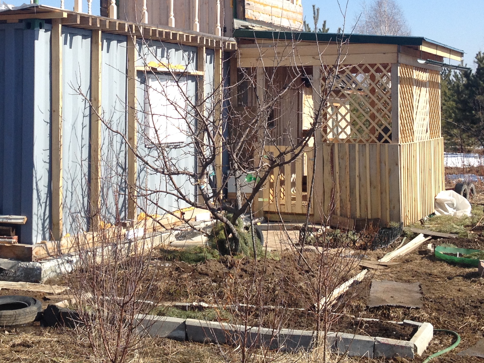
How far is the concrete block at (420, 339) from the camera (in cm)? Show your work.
Edge pixels: (428, 322), (417, 355)
Real size: about 27.8 cm
Size in pixels = sqrt((428 - 417)^2 + (355 - 322)^2) = 35 px
Focal length: about 750 px
Distance from the camera = focal length * real size / size in pixels = 750 * 27.8 / 35 = 595.7 cm
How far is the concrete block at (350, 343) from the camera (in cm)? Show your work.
Edge pixels: (331, 340), (374, 345)
Real size: about 33.3 cm
Size in pixels = sqrt((374 - 331)^2 + (345 - 340)^2) = 43 px
Distance from the camera = focal length * real size / size in pixels = 750 * 33.3 / 43 = 580.8 cm
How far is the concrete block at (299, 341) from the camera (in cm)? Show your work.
Edge pixels: (277, 339), (315, 342)
Real size: about 30.0 cm
Size in pixels = sqrt((315 - 277)^2 + (342 - 339)^2) = 38 px
Distance from the camera = focal length * real size / size in pixels = 750 * 30.0 / 38 = 592.1 cm
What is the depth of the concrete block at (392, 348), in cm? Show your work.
Edge pixels: (374, 347), (415, 349)
Real size: about 31.3 cm
Size in pixels = sqrt((415 - 374)^2 + (349 - 347)^2) = 41 px
Distance from the camera = focal length * real size / size in pixels = 750 * 31.3 / 41 = 572.6 cm
